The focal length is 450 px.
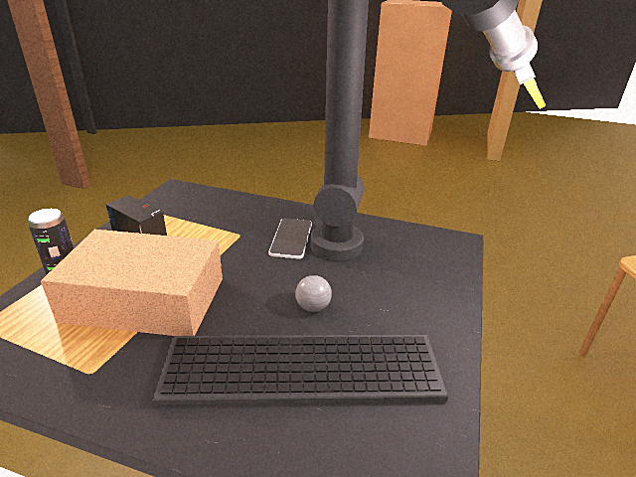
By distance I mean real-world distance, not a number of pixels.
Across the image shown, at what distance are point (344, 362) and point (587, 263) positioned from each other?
2.14 meters

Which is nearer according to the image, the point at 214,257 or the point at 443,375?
the point at 443,375

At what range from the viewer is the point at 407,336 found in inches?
30.55

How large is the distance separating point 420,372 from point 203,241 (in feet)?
1.49

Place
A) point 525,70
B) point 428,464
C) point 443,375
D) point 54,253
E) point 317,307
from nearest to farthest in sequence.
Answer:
1. point 428,464
2. point 525,70
3. point 443,375
4. point 317,307
5. point 54,253

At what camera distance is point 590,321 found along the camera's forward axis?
6.514 feet

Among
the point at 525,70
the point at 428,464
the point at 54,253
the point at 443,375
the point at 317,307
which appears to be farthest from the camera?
the point at 54,253

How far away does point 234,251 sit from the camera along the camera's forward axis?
3.283 feet

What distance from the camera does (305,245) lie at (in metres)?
1.02

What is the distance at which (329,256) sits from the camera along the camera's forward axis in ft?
3.20

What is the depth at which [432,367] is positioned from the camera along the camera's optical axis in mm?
716

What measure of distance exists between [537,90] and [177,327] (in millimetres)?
695

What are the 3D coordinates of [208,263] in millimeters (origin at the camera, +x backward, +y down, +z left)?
(-816, 46, 198)

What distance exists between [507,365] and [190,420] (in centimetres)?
146.3

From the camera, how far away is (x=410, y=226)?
1.12m

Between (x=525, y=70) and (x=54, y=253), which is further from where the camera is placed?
(x=54, y=253)

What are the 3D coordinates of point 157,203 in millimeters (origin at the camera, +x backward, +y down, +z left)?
(-1179, -92, 419)

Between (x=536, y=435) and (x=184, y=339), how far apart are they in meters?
1.30

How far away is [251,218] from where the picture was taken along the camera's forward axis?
1129mm

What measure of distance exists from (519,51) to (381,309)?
482 millimetres

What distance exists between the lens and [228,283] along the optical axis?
0.91 metres

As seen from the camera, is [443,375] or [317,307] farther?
[317,307]

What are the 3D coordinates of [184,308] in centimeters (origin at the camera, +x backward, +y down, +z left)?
(-73.9, 11.5, 21.9)
